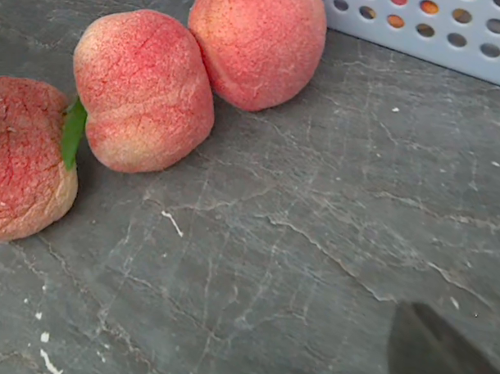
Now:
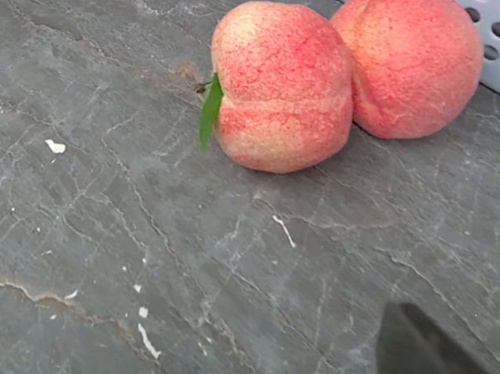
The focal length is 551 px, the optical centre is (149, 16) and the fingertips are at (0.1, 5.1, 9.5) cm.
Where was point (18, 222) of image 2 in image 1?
out of view
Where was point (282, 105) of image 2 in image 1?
[132, 108]
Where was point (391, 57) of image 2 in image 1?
[235, 36]
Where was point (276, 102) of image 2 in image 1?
[126, 107]
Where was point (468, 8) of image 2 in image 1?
out of view
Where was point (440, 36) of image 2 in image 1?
[274, 5]
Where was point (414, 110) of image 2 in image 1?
[267, 78]
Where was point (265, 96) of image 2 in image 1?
[114, 104]
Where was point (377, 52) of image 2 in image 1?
[224, 34]
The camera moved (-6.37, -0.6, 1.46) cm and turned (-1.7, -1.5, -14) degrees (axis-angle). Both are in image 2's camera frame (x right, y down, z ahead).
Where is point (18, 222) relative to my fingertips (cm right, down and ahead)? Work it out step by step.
In image 1: out of view, so can't triangulate
Depth ~ 25.2 cm
Right of the camera ~ -6.0 cm
Down from the camera ~ 8.8 cm
From the fingertips = (right, down, depth) - fingertips = (-6.0, 8.8, 25.2) - (0.1, 5.1, 9.5) = (-6.1, 3.7, 15.7) cm
Would the fingertips close on that exact spot? no
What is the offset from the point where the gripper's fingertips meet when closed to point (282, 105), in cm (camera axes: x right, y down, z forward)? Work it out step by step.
In image 1: (132, 108)
Lens distortion: small
Without the rotation = (132, 108) rotated by (1.7, 1.5, 14) degrees = (127, 86)
Disparity in x = 127 - 282 = -155 px
Pixels from centre = 127 - 149 = -22 px
Depth = (focal length * move right - pixels from centre * move ahead) / disparity = (551 * (-6.37) - (-22) * 1.46) / (-155) = (-3509.87 - (-32.12)) / (-155) = -3477.75 / (-155) = 22.4 cm
Right of the camera ~ 5.4 cm
Down from the camera ~ 3.4 cm
From the fingertips = (right, down, depth) - fingertips = (5.4, 3.4, 22.4) - (0.1, 5.1, 9.5) = (5.3, -1.7, 12.9) cm
Would the fingertips close on that exact spot? no
